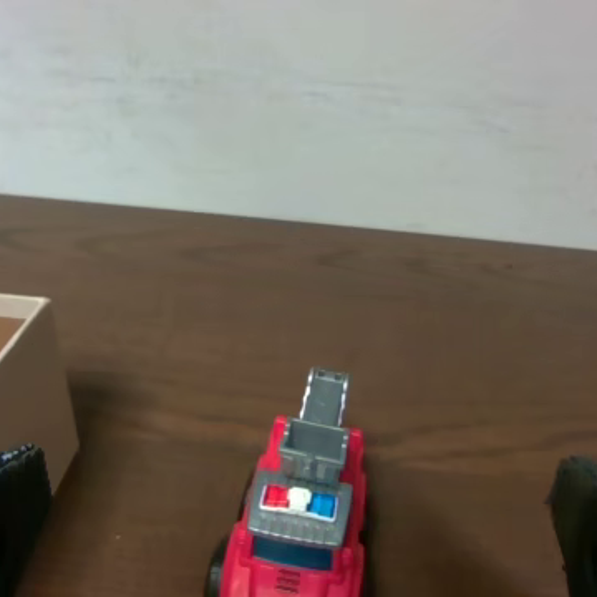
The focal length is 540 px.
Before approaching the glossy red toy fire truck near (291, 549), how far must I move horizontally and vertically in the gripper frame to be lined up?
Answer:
Left 0.1 in and down 4.2 in.
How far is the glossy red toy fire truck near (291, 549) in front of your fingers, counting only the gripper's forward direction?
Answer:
3.1 in.
